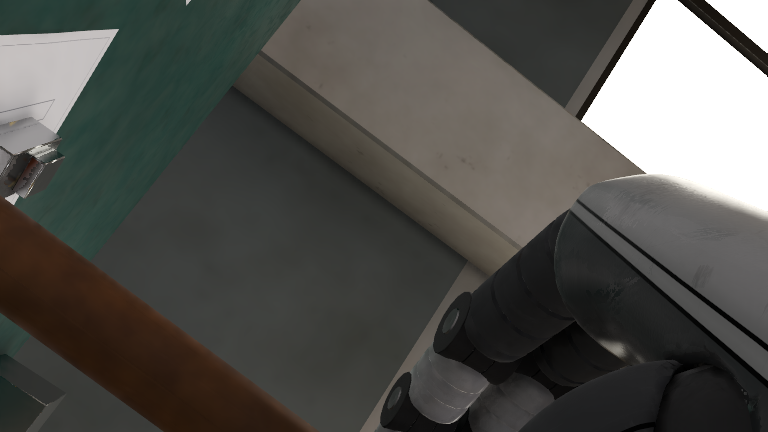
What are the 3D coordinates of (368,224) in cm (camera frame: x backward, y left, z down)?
(-216.9, 4.9, 2.7)

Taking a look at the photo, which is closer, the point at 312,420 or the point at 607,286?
the point at 607,286

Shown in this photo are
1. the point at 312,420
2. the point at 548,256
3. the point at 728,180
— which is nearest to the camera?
the point at 548,256

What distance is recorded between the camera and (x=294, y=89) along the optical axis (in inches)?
71.63

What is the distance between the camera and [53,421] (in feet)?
6.14

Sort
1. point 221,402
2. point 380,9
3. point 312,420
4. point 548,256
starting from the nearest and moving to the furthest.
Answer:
point 548,256, point 221,402, point 380,9, point 312,420

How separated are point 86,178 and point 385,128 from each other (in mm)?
1075

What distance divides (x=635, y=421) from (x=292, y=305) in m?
2.02

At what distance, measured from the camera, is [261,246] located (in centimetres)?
207.5

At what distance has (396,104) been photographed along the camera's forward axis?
1.82 meters

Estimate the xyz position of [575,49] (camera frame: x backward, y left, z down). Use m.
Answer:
(-2.448, -0.689, -0.599)

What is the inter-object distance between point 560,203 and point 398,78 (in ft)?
1.87

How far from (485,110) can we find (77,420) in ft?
4.66

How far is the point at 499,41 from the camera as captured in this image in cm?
237.4

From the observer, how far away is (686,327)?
106 mm

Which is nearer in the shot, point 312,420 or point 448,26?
point 448,26

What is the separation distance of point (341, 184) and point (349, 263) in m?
0.25

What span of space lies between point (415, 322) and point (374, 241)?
0.29 meters

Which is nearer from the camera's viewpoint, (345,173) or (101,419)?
(101,419)

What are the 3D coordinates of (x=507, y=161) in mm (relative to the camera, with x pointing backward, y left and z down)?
(-1883, -342, -151)

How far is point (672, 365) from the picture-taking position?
0.346 feet

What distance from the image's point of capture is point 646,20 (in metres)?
2.65

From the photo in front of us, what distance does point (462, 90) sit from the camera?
187.7 centimetres
